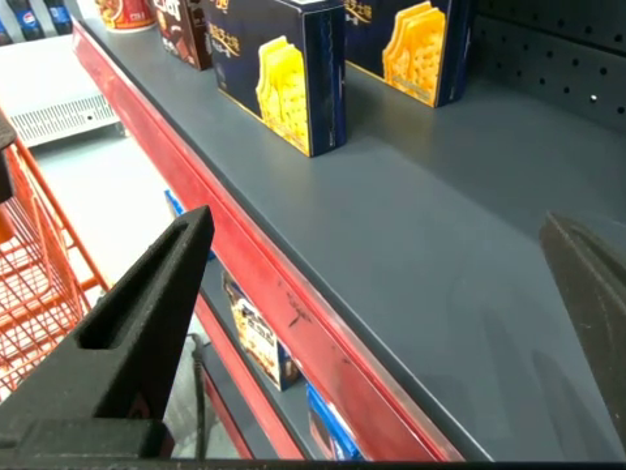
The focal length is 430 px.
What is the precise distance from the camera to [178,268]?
0.099 meters

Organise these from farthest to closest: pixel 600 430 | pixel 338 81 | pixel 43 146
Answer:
1. pixel 43 146
2. pixel 338 81
3. pixel 600 430

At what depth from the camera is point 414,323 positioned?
0.663 ft

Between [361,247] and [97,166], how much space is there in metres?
1.704

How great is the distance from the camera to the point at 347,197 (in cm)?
27.7

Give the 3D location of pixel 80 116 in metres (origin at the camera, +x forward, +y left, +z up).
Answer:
(1.777, 0.925, 0.473)

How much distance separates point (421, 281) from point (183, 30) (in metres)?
0.344

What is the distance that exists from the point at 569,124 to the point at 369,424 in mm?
272

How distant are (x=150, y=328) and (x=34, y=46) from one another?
200.4cm

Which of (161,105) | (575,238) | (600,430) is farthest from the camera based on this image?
(161,105)

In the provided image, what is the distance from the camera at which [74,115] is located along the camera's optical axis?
1765 mm

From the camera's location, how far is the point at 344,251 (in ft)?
0.796

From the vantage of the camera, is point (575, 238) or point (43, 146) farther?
point (43, 146)

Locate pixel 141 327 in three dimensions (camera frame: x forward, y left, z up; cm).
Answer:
(8.2, 3.2, -1.7)

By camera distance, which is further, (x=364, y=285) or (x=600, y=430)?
(x=364, y=285)

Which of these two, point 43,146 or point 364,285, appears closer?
point 364,285

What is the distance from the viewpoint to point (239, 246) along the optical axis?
27.5 cm

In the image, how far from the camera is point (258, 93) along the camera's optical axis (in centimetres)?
33.1

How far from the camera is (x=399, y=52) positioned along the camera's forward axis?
0.357 meters

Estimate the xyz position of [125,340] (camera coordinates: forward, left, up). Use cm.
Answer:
(8.0, 3.3, -1.9)

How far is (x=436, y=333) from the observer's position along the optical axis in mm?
196

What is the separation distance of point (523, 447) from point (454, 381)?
35 mm

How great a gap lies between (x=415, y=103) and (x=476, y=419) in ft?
0.882
